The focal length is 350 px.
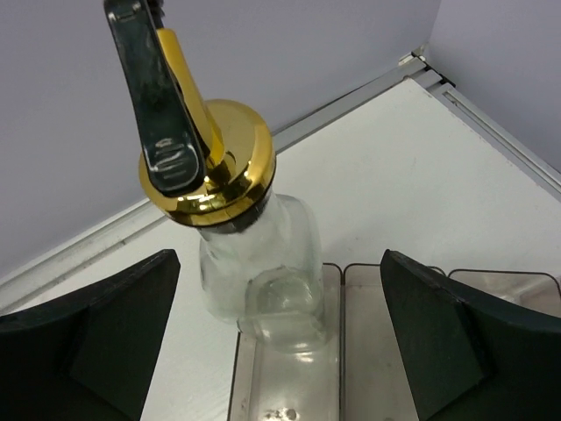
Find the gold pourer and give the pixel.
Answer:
(206, 158)

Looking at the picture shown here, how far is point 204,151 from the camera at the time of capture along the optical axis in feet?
0.24

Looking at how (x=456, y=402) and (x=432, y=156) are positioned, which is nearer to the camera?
(x=456, y=402)

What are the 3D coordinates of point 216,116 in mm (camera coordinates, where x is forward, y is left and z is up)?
(80, 14, 21)

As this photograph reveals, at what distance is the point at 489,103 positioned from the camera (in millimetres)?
418

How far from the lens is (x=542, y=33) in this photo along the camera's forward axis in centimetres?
32.9

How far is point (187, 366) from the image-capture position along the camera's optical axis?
1.017 feet

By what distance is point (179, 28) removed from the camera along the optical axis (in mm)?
263

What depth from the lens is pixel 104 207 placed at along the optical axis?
0.37 meters

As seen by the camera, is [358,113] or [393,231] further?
[358,113]

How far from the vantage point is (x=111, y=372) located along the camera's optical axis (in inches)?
3.72

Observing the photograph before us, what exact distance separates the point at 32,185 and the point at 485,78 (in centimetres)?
49.3

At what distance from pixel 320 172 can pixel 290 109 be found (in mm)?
89

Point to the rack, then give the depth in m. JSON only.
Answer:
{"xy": [342, 368], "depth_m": 0.289}

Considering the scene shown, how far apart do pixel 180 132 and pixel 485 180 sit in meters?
0.37

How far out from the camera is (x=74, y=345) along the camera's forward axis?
0.256 ft

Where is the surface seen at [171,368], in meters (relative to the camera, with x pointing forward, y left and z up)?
(0.311, 0.096, -0.145)

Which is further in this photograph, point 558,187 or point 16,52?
point 558,187

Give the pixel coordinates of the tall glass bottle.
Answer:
[263,263]

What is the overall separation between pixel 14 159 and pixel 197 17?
0.600 feet
